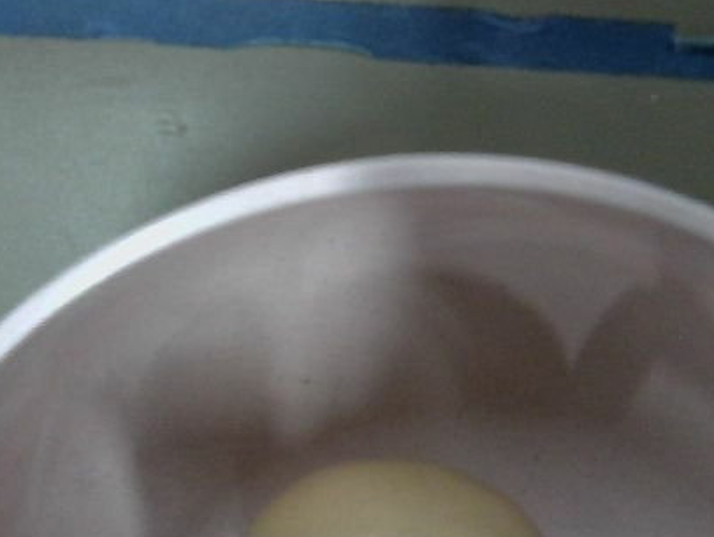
**which is nearer, pixel (324,139) or pixel (326,536)**
pixel (326,536)

**which is nearer, pixel (693,310) or pixel (108,41)**
pixel (693,310)

**which is nearer, pixel (665,275) or pixel (236,331)**
pixel (665,275)

